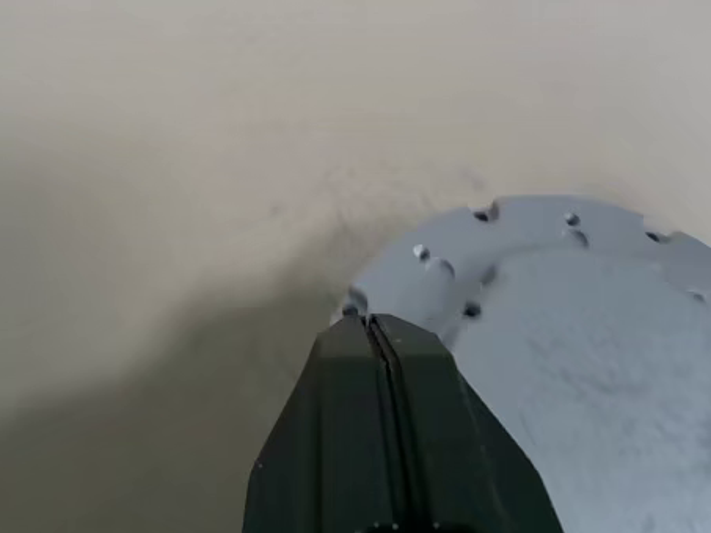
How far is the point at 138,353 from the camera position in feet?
0.386

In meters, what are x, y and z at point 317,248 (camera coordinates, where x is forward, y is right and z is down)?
(0.151, -0.009, -0.004)

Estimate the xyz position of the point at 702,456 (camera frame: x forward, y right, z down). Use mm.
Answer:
(99, 54, 30)

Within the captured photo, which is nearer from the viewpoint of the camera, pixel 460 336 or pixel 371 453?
pixel 371 453

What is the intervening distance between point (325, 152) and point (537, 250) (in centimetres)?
7.2

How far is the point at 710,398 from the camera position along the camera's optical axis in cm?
10.6

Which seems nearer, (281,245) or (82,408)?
(82,408)

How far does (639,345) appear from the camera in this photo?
10.9 cm

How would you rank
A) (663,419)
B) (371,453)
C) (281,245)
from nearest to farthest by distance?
1. (371,453)
2. (663,419)
3. (281,245)

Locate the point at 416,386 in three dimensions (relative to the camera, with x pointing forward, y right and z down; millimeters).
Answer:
(70, 7, 13)

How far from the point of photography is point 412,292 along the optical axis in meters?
0.107

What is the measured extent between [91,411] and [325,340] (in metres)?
0.053

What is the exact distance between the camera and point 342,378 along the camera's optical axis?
7.1 centimetres

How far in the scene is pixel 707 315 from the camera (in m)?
0.118

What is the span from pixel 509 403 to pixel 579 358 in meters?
0.017

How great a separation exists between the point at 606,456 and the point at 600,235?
0.048m

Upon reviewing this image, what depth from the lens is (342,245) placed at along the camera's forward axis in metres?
0.155

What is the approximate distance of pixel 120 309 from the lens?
0.395 feet

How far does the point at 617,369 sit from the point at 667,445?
0.045 feet

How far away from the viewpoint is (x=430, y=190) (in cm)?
18.2

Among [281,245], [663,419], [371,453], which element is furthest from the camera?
[281,245]

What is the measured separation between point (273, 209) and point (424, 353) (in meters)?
0.084

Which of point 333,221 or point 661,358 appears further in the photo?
point 333,221
